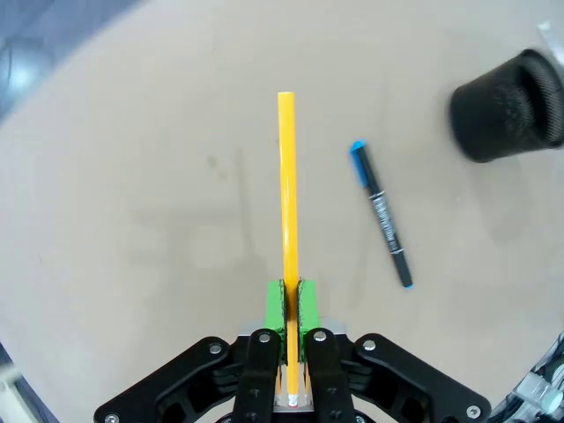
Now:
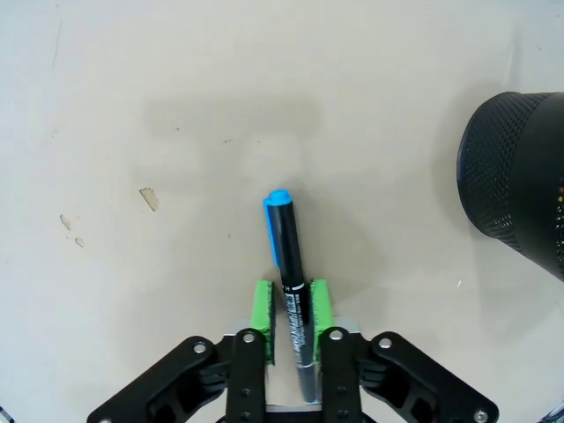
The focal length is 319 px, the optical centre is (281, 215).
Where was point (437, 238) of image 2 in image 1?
[439, 169]
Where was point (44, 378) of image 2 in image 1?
[134, 328]
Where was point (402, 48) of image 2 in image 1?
[407, 73]
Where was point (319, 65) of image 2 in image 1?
[370, 80]
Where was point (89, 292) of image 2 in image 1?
[221, 216]
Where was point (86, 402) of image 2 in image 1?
[180, 345]
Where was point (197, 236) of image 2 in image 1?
[311, 168]
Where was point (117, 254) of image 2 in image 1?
[253, 183]
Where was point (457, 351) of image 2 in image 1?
[468, 251]
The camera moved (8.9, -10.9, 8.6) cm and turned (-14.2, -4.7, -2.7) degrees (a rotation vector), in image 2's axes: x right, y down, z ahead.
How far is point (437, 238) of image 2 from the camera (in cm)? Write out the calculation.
Same point in image 1: (439, 169)
Lens distortion: too large to triangulate
Estimated depth: about 15.1 cm
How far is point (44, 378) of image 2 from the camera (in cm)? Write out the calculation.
Same point in image 1: (134, 328)
Lens distortion: too large to triangulate
Estimated depth: about 19.0 cm
